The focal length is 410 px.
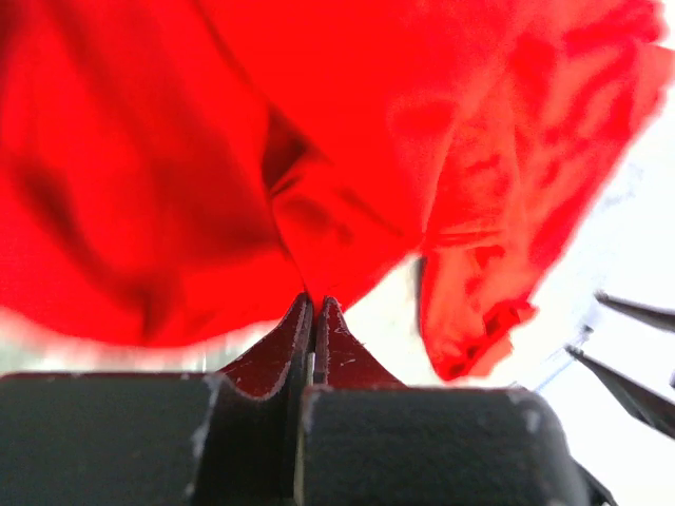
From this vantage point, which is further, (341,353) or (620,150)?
(620,150)

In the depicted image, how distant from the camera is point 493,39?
0.16m

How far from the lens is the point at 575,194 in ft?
1.24

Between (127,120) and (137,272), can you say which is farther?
(137,272)

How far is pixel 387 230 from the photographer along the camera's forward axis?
0.586 feet

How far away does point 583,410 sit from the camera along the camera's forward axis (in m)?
0.73

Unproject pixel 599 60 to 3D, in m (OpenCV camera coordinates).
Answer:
(0.167, -0.123, 0.258)

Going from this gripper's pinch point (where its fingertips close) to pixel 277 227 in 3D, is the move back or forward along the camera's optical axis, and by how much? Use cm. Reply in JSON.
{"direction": "forward", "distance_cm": 3.7}

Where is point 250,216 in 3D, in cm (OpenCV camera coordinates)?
(-3.7, -1.7, 18.0)

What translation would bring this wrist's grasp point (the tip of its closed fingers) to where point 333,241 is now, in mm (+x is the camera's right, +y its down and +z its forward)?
(5, -24, 29)

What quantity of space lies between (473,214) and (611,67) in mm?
140

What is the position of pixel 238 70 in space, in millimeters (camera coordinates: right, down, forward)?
(-36, -69, 152)

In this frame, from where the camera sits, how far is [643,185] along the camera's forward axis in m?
0.51

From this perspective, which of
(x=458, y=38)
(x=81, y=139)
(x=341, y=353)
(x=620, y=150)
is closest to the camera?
(x=341, y=353)

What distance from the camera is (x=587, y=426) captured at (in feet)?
2.39

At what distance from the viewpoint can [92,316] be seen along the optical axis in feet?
0.51

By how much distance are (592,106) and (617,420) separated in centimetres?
64.4

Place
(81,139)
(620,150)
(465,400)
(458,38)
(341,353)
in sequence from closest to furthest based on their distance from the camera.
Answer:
1. (465,400)
2. (341,353)
3. (81,139)
4. (458,38)
5. (620,150)

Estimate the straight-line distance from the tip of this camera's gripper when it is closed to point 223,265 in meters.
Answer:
0.06

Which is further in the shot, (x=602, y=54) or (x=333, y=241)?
(x=602, y=54)

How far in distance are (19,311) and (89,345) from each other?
3.1 centimetres

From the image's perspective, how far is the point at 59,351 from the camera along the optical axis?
0.534 ft

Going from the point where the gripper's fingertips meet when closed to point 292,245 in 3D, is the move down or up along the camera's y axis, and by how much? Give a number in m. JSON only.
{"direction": "up", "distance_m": 0.022}

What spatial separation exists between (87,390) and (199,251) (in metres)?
0.15

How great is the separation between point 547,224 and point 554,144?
0.12m

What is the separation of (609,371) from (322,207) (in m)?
0.27

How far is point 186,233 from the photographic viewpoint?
0.17 metres
